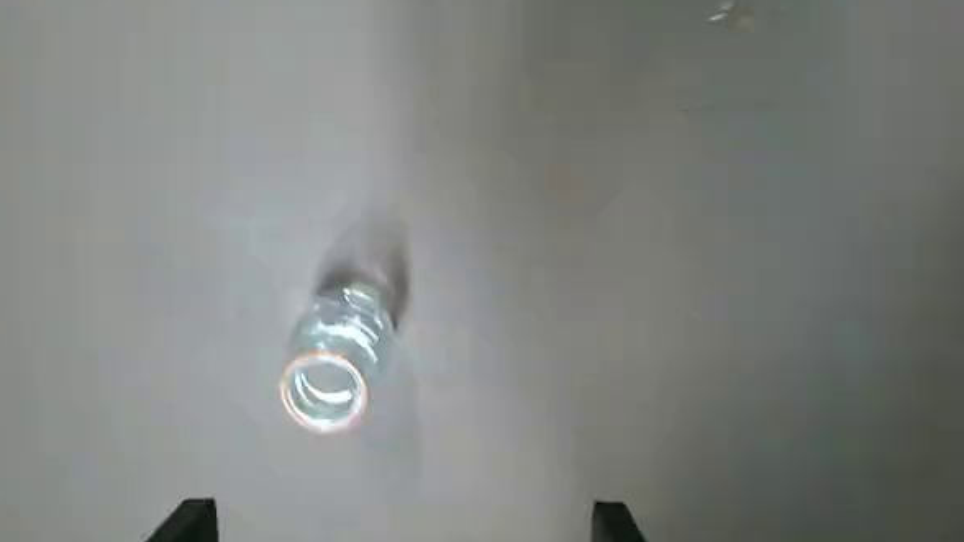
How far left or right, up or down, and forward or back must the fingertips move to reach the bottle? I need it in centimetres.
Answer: Left: 4.8 cm, then up: 0.8 cm, then forward: 18.7 cm.
